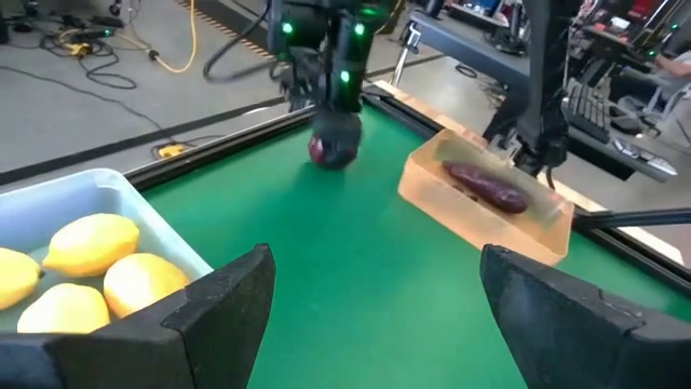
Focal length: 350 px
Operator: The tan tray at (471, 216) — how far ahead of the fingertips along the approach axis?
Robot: 369 mm more.
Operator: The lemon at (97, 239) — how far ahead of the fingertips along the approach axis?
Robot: 170 mm more.
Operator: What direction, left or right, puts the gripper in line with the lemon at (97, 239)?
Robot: Left for the lemon at (97, 239).
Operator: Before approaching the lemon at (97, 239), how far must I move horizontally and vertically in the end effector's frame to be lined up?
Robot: The sideways and vertical offset from the gripper's axis to the lemon at (97, 239) is 226 mm to the left and 79 mm down.
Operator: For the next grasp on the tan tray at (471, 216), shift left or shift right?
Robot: The answer is right.
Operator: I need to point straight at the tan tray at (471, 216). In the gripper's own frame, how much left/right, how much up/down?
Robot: It's 165 mm to the right and 142 mm down.
